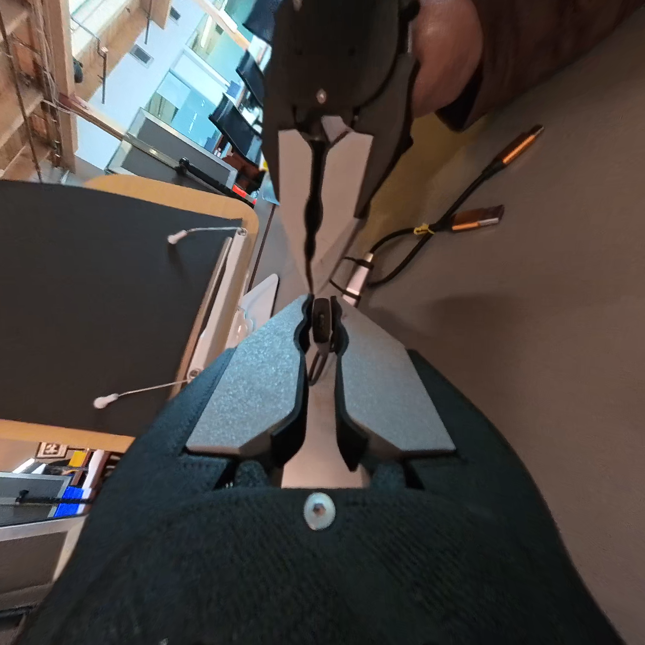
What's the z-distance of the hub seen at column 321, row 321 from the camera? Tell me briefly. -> 124 mm.
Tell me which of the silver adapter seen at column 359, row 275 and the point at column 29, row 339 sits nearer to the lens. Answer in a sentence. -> The silver adapter seen at column 359, row 275 is closer to the camera.
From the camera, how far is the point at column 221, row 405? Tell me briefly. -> That's 75 mm.
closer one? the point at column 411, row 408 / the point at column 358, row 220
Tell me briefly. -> That's the point at column 411, row 408.
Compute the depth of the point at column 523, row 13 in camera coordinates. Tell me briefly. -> 151 mm, roughly.
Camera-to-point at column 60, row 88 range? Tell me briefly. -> The point at column 60, row 88 sits about 4275 mm away.
